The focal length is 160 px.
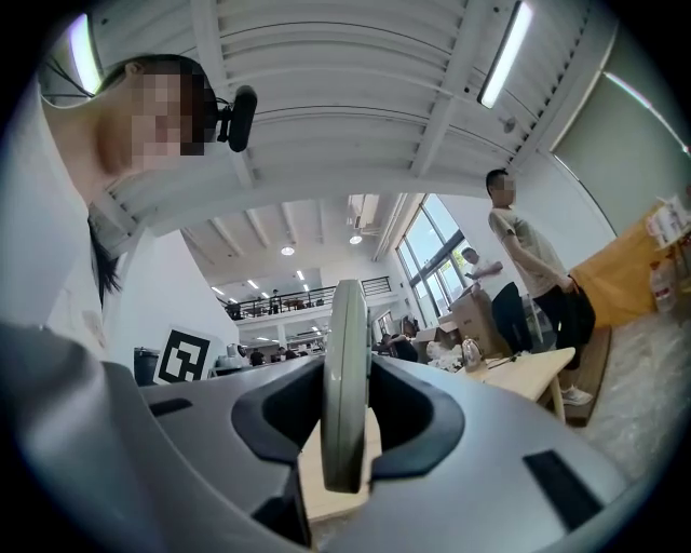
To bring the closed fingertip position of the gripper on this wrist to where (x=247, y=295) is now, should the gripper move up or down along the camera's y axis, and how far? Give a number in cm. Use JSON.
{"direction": "down", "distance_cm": 100.1}

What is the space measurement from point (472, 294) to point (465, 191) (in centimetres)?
149.9

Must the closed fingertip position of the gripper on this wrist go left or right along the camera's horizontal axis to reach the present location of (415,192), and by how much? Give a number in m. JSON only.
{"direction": "right", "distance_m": 0.844}

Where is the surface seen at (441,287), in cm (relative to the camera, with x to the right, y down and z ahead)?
(281.0, 36.1, 458.9)

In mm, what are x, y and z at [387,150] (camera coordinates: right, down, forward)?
(424, -1402, 1532)

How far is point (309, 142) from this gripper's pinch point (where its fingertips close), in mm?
1822

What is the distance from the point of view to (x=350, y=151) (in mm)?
1470

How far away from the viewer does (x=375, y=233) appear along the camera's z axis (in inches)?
271.12

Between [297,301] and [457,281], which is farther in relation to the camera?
[297,301]

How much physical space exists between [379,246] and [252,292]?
6.98 m

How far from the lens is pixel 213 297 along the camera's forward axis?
3.47 m

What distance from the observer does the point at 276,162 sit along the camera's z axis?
4.488 feet

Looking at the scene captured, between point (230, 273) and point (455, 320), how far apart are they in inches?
349.70

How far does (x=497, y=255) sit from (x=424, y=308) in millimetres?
3481

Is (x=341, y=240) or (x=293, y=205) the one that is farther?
(x=341, y=240)

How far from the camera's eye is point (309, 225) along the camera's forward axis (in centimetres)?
685.7

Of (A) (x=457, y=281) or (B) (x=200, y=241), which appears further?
(B) (x=200, y=241)

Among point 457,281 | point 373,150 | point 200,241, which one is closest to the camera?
point 373,150

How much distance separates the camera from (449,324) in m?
2.38

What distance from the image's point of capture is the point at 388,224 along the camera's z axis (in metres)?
5.94

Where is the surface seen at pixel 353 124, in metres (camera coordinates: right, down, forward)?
(0.043, -1.443, 1.221)

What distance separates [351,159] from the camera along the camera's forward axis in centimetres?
155.3

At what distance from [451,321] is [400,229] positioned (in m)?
4.31

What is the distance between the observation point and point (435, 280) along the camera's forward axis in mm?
4836

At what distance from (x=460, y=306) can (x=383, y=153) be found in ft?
7.59

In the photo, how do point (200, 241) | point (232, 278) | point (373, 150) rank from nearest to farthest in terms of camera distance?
1. point (373, 150)
2. point (200, 241)
3. point (232, 278)

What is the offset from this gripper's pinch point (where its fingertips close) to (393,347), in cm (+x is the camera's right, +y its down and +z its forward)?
(82.2, 125.5, 268.8)
